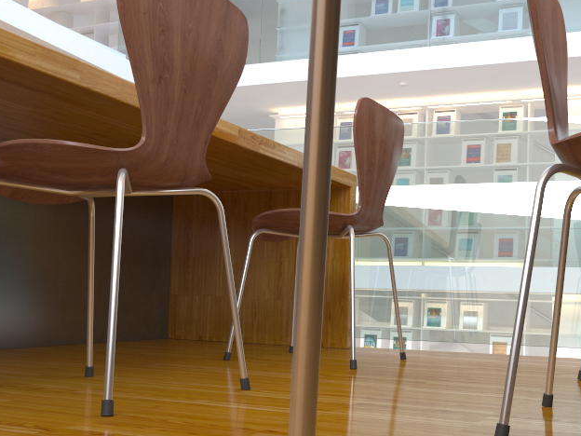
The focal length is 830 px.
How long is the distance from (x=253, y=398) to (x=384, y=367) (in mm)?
768

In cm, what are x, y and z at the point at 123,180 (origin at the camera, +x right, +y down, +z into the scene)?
(-25, -6, 125)

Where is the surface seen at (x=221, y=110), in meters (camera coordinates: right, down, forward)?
(-0.12, -0.19, 1.50)

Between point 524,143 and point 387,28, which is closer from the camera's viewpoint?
point 524,143

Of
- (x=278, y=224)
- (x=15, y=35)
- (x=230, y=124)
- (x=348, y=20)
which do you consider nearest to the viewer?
(x=15, y=35)

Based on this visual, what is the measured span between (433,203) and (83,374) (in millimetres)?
1546

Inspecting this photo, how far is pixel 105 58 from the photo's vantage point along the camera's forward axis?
8.47 m

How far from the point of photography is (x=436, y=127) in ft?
9.53

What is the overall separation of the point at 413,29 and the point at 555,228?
563 cm

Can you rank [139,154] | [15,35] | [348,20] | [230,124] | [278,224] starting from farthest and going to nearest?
[348,20] > [278,224] > [230,124] > [15,35] > [139,154]

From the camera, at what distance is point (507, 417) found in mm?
1026

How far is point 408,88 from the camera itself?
28.1 feet

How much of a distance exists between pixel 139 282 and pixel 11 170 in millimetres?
1605

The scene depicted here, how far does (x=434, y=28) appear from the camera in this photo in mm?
7951

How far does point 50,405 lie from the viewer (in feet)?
4.06

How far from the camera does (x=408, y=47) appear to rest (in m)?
8.04

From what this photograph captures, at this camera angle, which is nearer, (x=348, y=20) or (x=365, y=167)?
(x=365, y=167)

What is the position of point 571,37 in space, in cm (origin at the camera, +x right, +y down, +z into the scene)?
(246, -157, 729)

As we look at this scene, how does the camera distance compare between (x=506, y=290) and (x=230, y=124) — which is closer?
(x=230, y=124)

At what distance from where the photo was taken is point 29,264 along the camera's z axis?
8.07 feet

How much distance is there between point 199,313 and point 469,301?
38.9 inches

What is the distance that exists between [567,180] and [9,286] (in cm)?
179

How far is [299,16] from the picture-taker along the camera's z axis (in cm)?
858
